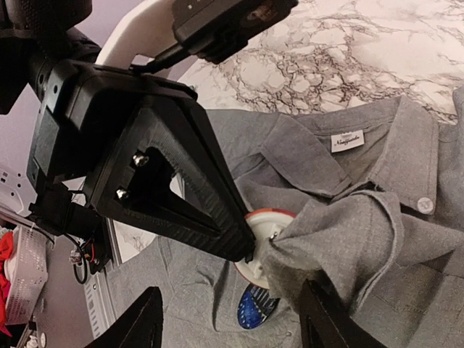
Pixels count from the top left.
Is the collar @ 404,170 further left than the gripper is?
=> No
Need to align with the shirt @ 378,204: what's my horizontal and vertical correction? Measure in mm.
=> 66 millimeters right and 33 millimeters up
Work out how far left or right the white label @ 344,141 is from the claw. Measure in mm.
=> 111 millimeters right
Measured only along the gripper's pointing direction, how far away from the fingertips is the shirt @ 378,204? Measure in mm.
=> 18 millimeters
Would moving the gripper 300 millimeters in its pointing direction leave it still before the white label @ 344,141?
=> No
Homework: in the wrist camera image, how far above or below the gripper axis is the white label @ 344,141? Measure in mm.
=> 18 millimeters up
